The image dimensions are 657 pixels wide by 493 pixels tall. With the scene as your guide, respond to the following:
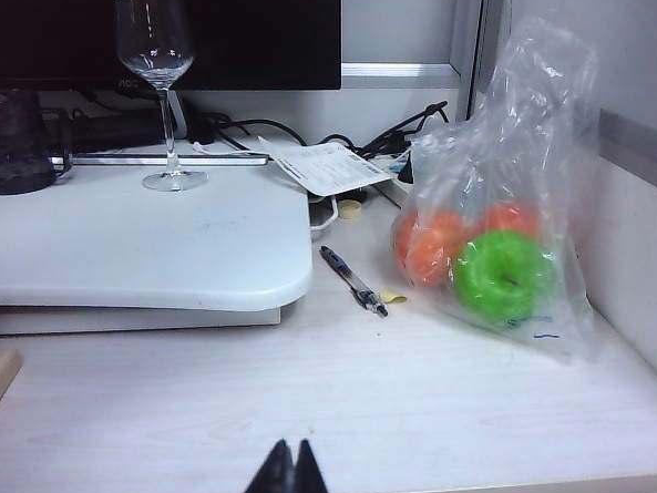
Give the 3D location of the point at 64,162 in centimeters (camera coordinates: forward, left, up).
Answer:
(60.8, 31.1, 10.0)

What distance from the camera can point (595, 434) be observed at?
33.5 cm

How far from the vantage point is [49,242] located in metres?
0.454

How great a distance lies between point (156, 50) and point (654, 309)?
20.32 inches

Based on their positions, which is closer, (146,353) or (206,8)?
(146,353)

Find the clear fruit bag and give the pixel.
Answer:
(494, 230)

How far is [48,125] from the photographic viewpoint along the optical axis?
632 mm

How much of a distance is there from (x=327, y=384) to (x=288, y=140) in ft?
1.579

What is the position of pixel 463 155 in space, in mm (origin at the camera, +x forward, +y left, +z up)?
(413, -111, 75)

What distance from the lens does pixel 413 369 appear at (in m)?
0.391

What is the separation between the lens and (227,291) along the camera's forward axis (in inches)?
15.25

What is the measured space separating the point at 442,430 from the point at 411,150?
8.62 inches

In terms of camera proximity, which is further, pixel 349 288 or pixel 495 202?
pixel 349 288

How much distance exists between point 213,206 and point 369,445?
0.306 metres

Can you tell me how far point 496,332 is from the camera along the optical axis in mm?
428

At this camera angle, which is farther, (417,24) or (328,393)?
(417,24)

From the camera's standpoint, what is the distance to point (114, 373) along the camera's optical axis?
0.381m

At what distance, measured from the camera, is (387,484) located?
0.984ft
